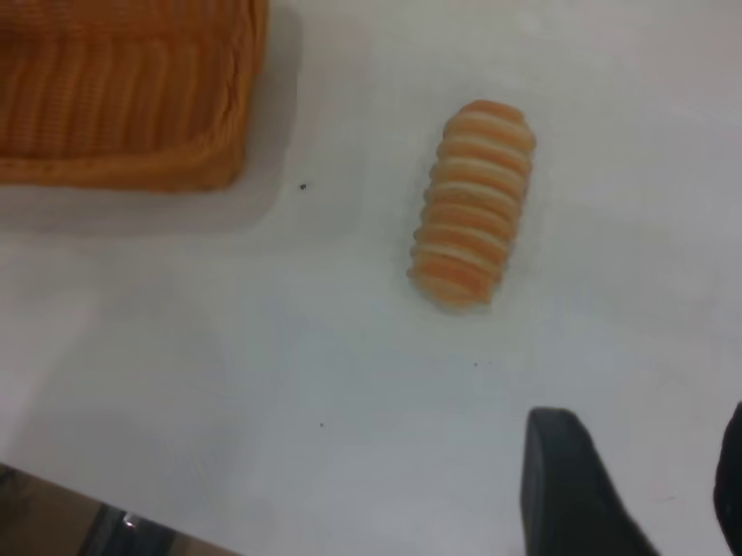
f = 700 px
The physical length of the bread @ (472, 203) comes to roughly 5.7 inches.
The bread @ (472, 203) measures 2.4 inches across.
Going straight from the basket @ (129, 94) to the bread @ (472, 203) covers 10.8 inches.
